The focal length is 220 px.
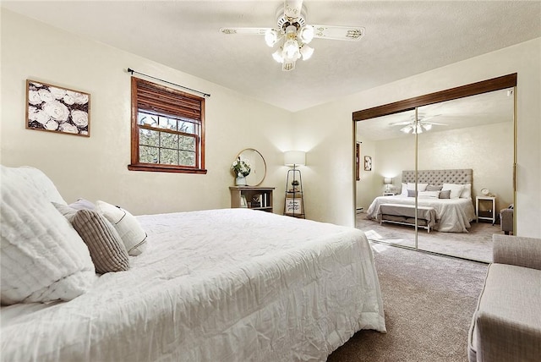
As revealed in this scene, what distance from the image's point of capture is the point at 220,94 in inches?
142

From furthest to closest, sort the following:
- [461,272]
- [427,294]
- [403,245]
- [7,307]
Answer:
[403,245], [461,272], [427,294], [7,307]

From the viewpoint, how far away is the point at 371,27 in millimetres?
2221

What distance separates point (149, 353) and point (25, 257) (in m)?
0.45

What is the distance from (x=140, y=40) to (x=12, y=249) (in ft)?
8.78

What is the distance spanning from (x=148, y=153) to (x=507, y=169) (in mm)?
4527

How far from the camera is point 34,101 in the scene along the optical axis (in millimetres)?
2143

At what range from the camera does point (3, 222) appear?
0.59 meters

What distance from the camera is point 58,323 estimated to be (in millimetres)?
579

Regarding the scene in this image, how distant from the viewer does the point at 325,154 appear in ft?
14.2

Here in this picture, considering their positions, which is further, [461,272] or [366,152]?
[366,152]

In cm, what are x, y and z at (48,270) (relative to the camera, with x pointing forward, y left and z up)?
(65, 66, -27)

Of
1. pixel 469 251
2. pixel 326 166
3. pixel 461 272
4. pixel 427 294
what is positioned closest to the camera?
pixel 427 294

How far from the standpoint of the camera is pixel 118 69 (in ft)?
8.70

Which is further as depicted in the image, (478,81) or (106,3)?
(478,81)

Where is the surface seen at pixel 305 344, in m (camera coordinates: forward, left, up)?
(1.07, -0.17, -0.80)

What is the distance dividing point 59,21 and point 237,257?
2994 mm

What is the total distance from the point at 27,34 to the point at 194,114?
1.76 meters

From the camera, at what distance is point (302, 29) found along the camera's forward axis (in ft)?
5.80

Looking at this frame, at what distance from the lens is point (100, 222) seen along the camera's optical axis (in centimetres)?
92

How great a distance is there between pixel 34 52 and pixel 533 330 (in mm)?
3960

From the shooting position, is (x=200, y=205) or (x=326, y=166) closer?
(x=200, y=205)

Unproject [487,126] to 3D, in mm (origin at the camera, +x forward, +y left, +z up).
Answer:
(2791, -2769, 696)
